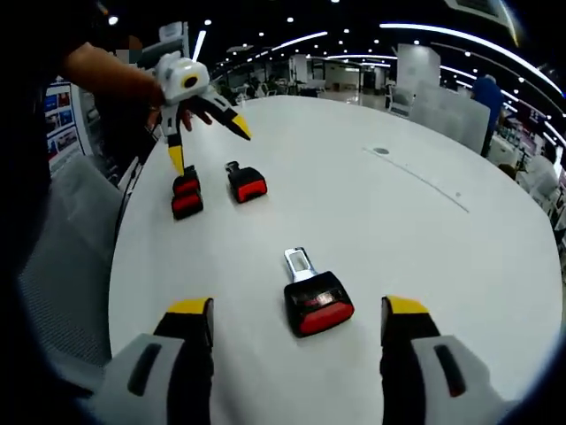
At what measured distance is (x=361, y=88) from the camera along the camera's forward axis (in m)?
4.590

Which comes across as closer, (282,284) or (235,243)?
(282,284)

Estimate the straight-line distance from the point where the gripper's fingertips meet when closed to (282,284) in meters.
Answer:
0.047

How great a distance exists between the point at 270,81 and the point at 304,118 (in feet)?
17.621

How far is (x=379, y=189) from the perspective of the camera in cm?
27.6

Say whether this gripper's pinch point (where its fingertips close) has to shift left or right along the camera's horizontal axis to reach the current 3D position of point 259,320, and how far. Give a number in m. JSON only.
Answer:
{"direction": "left", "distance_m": 0.030}

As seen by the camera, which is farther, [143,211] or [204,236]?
[143,211]

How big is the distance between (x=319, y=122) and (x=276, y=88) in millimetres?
5371

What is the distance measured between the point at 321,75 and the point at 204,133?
20.186 feet

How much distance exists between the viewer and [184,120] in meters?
0.269

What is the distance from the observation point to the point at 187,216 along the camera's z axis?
25.6 centimetres

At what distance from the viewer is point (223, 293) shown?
0.165 m

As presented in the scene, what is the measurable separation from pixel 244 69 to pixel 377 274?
6.985 m

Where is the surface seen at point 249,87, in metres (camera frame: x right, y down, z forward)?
(-1.221, -3.985, 4.609)

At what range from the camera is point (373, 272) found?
17.1 cm

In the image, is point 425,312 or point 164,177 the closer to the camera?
point 425,312

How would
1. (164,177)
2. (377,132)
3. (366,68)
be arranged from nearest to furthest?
(164,177), (377,132), (366,68)

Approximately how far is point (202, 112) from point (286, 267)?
0.291 meters

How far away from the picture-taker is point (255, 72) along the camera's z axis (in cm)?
478.4

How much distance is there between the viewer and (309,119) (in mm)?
638

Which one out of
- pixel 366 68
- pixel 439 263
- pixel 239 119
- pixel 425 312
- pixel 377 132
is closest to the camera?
pixel 425 312

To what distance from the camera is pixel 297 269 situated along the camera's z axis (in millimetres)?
176

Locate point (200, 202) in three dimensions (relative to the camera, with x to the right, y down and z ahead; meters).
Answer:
(-0.133, -0.023, 0.255)

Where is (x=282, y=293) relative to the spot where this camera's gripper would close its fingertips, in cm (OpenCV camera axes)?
(-1.1, 0.8, 3.8)

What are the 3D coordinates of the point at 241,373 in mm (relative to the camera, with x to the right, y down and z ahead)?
(-38, 124, 107)

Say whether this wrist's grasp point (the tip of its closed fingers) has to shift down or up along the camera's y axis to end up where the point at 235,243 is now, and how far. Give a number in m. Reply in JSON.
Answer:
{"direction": "up", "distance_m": 0.031}

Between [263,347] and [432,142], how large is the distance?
2.472 feet
